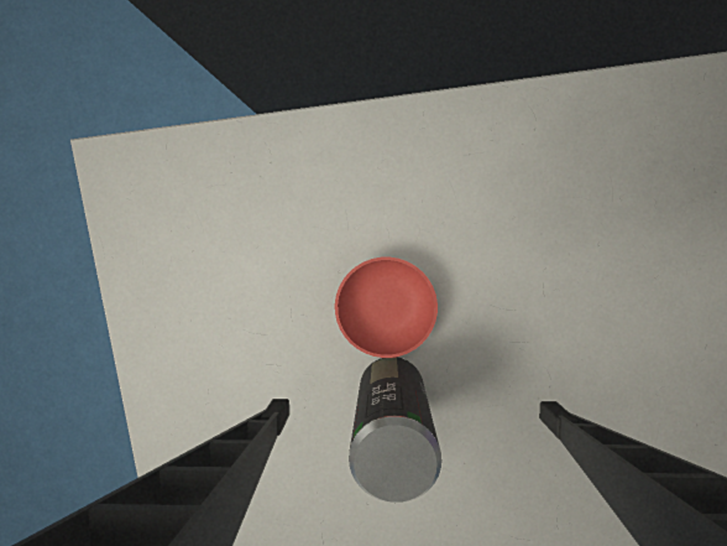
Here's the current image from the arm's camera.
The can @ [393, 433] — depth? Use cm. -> 24.1
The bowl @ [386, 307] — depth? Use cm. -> 35.0
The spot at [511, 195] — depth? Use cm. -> 33.2
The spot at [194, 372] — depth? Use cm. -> 37.6
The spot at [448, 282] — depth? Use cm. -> 34.7
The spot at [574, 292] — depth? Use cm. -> 34.0
